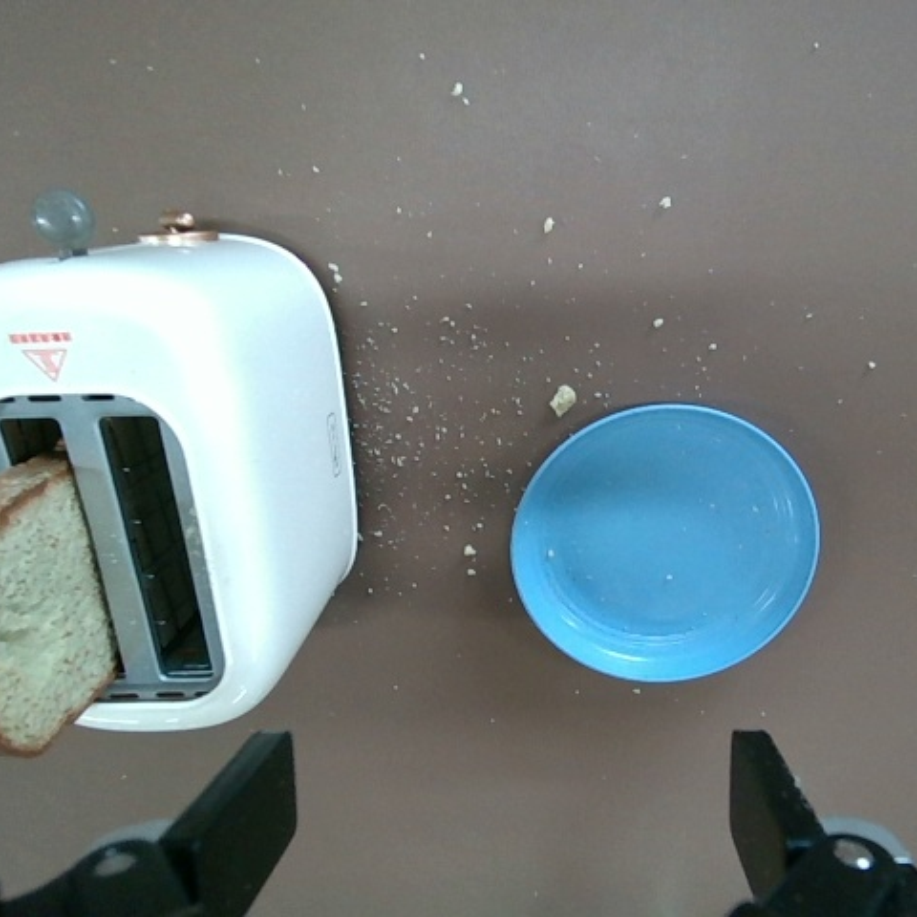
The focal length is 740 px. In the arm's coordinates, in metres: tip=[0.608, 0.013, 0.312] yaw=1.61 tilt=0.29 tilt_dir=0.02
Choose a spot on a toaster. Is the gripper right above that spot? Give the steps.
Toaster: pixel (214, 440)
Spot straight below the gripper: (546, 380)
Gap right in the picture: about -0.134 m
Gap up in the picture: about 0.019 m (as if seen from straight overhead; perspective puts the point's pixel below the landing spot)
Picture right, in the arm's axes = (cos(yaw), sin(yaw)) = (cos(1.61), sin(1.61)) = (-0.039, 0.999)
Picture up, in the arm's axes = (-sin(yaw), cos(yaw)) = (-0.999, -0.039)
Move = gap right * picture right + gap up * picture up = -0.134 * (-0.039, 0.999) + 0.019 * (-0.999, -0.039) = (-0.014, -0.135) m
New position = tip + move = (0.608, 0.013) + (-0.014, -0.135) = (0.594, -0.122) m
Length of the move = sqrt((-0.014)^2 + (-0.135)^2) = 0.136 m
Lined up (within 0.02 m)? 0.136 >= 0.02, so no
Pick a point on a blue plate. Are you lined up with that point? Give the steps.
Blue plate: pixel (669, 541)
Spot straight below the gripper: (546, 380)
Gap right in the picture: about 0.078 m
Gap up in the picture: about -0.109 m
Picture right, in the arm's axes = (cos(yaw), sin(yaw)) = (cos(1.61), sin(1.61)) = (-0.039, 0.999)
Picture up, in the arm's axes = (-sin(yaw), cos(yaw)) = (-0.999, -0.039)
Move = gap right * picture right + gap up * picture up = 0.078 * (-0.039, 0.999) + (-0.109) * (-0.999, -0.039) = (0.106, 0.082) m
New position = tip + move = (0.608, 0.013) + (0.106, 0.082) = (0.714, 0.095) m
Length of the move = sqrt(0.106^2 + 0.082^2) = 0.134 m
Lined up (within 0.02 m)? 0.134 >= 0.02, so no
